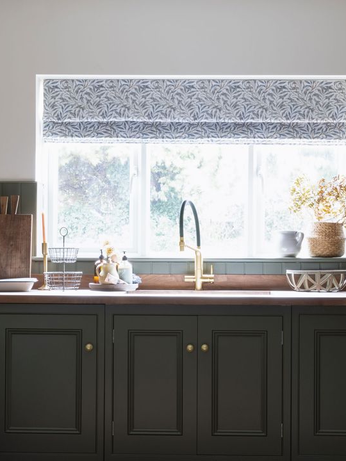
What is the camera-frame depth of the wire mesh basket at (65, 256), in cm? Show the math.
Edges: (48, 254), (78, 254)
Physical size across the line of sight ≈ 17.2 cm
Size in the image = 78 - 48 = 30 px
Focal length ≈ 670 px
Distance from the camera = focal length * physical size / size in the image = 670 * 17.2 / 30 = 384.1 cm
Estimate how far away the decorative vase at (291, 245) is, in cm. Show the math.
Edges: (291, 230), (291, 257)
Physical size across the line of sight ≈ 16.0 cm
Size in the image = 257 - 230 = 27 px
Distance from the camera = focal length * physical size / size in the image = 670 * 16.0 / 27 = 397.0 cm
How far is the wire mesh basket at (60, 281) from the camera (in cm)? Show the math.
Edges: (44, 280), (81, 280)
Physical size across the line of sight ≈ 21.3 cm
Size in the image = 81 - 44 = 37 px
Distance from the camera = focal length * physical size / size in the image = 670 * 21.3 / 37 = 385.7 cm
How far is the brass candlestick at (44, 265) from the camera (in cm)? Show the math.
Edges: (46, 241), (43, 290)
Physical size across the line of sight ≈ 28.0 cm
Size in the image = sqrt((46 - 43)^2 + (290 - 241)^2) = 49 px
Distance from the camera = focal length * physical size / size in the image = 670 * 28.0 / 49 = 382.9 cm
